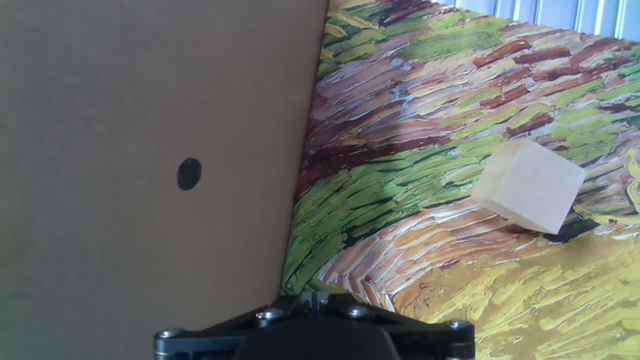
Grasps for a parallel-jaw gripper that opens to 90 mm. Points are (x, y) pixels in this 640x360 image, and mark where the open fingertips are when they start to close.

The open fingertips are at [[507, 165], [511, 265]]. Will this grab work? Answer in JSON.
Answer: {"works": false, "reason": "finger_hits_object"}

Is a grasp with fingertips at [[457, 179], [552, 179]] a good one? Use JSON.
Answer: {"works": false, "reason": "finger_hits_object"}

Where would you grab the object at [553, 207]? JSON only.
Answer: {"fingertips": [[521, 237], [527, 136]]}

